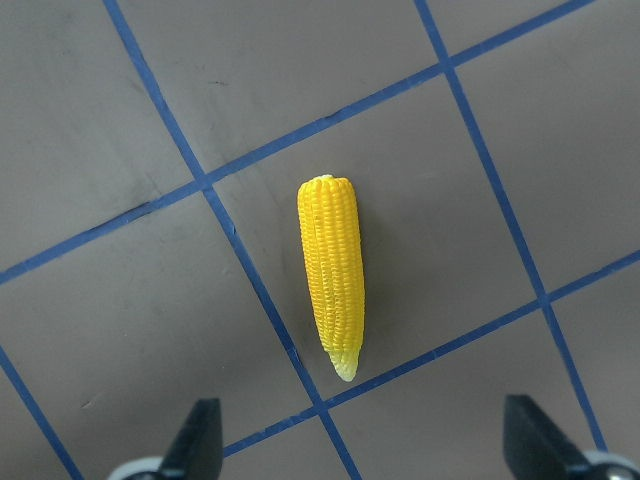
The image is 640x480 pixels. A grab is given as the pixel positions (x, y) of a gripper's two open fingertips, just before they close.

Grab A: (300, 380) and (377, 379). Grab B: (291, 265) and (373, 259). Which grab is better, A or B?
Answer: B

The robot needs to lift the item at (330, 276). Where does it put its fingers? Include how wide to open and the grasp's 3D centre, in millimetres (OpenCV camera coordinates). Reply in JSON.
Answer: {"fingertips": [[296, 284], [373, 273]], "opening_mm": 69, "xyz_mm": [9, 36, 414]}

